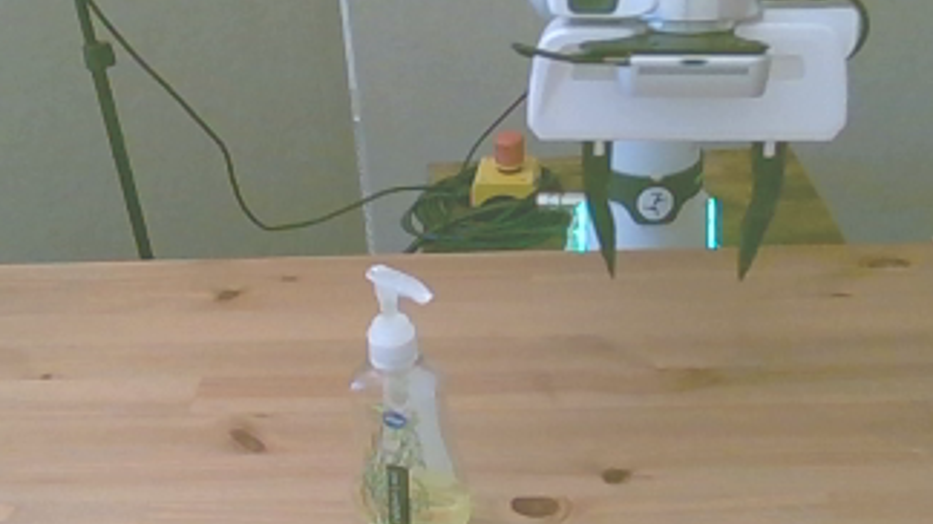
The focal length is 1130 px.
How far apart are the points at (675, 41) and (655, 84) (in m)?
0.033
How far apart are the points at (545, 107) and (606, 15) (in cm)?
7.1
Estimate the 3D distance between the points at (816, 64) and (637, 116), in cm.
11.0
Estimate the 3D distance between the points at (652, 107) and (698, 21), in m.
0.067
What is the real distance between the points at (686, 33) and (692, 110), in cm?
5.1
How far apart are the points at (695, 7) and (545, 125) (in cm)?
11.9
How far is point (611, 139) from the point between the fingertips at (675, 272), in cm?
10.5
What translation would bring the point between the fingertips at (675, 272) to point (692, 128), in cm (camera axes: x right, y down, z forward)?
0.0, -8.6, -6.3
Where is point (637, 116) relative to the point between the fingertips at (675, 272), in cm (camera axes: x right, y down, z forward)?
-3.4, -9.3, -6.2
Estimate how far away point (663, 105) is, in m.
0.701
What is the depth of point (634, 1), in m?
0.658
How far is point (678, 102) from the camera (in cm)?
69.9
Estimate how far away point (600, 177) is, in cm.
73.3
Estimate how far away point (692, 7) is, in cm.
64.9
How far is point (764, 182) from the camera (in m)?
0.722
